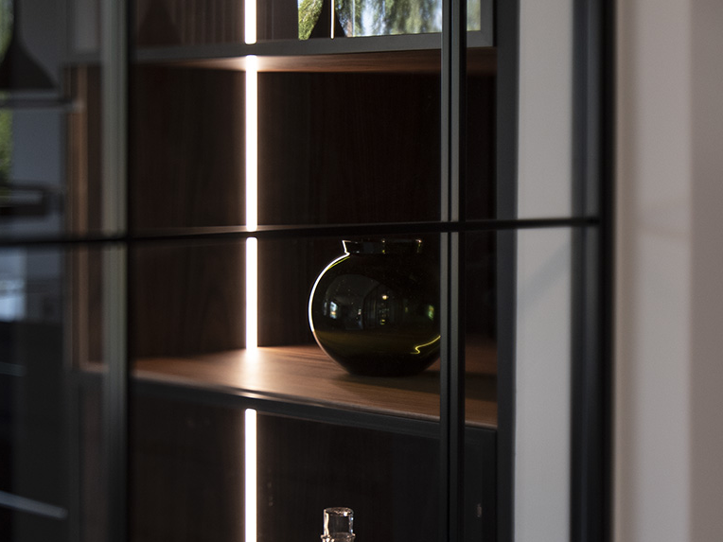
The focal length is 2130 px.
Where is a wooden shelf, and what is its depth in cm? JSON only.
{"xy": [326, 381], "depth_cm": 295.6}
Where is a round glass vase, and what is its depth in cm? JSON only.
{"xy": [378, 307], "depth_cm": 302.8}
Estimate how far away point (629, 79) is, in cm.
326.7
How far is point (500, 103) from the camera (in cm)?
316.1
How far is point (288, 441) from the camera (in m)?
2.914
